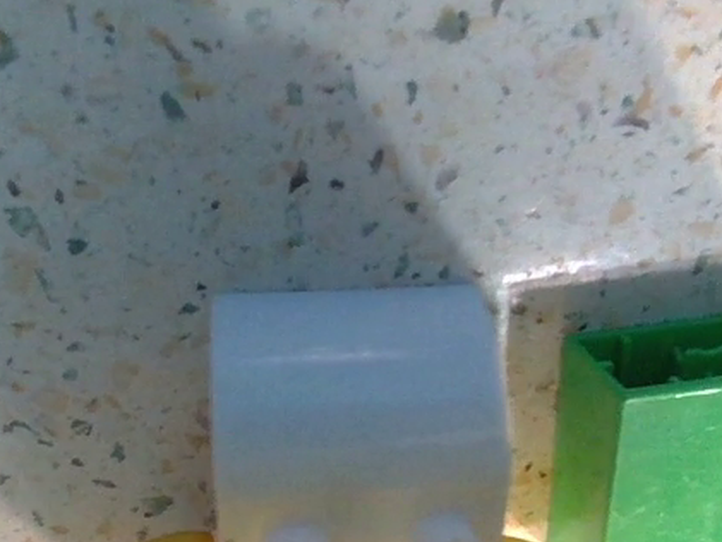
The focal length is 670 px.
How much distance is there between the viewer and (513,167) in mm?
80

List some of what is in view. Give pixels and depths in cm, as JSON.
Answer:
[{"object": "white brick", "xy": [355, 429], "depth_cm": 6.8}, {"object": "worktop", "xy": [43, 174], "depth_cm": 7.1}]

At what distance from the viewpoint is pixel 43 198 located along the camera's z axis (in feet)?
0.236

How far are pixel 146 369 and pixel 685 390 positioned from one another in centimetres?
6.3

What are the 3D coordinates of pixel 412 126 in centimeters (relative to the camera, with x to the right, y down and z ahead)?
(0.6, -1.6, 7.6)

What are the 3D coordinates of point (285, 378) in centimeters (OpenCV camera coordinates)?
(-0.8, 1.1, 7.0)

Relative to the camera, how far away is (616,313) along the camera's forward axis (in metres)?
0.088

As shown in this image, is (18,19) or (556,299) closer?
(18,19)

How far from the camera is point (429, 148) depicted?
0.077 meters

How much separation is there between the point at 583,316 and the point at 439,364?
0.026 m

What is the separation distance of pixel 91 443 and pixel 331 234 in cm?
4.1

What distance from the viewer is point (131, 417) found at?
83 mm

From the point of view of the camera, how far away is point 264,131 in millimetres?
74

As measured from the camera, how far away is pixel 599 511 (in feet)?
0.270

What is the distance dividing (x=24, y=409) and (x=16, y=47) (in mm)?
42

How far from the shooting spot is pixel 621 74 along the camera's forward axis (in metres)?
0.078
